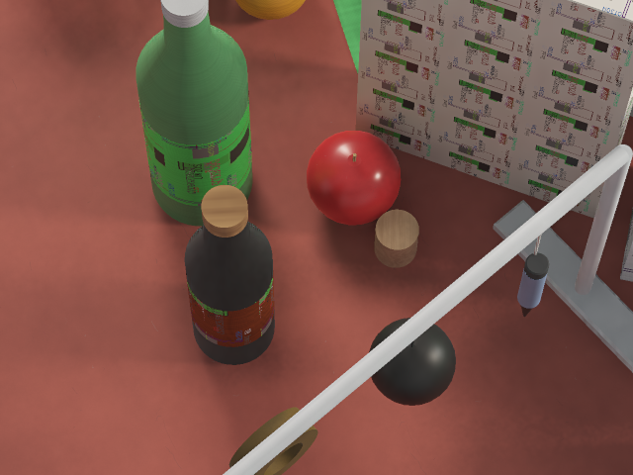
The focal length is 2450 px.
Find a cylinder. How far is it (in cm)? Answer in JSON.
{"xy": [396, 238], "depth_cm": 178.5}
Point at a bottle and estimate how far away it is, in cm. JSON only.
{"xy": [194, 110], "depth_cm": 164.6}
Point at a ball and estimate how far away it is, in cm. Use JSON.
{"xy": [416, 367], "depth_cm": 155.7}
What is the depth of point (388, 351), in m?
1.515
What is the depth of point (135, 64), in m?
1.877
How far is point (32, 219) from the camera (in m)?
1.829
